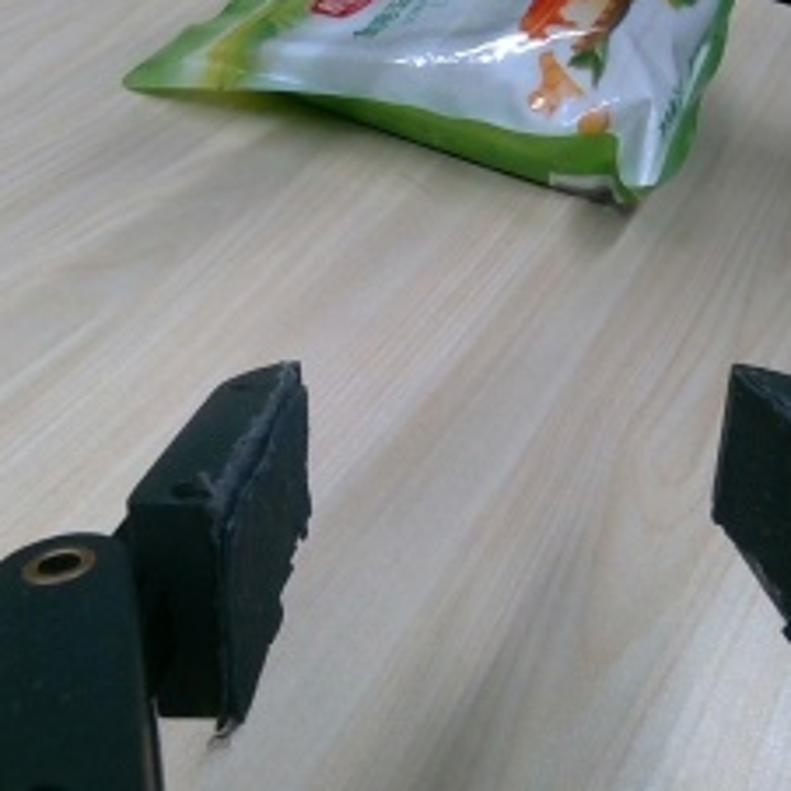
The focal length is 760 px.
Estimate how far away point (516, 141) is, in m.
0.25
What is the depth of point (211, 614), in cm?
7.1
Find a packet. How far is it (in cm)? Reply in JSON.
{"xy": [516, 61], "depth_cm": 24.4}
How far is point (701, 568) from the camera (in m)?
0.17
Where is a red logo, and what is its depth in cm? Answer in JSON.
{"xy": [337, 5], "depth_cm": 29.0}
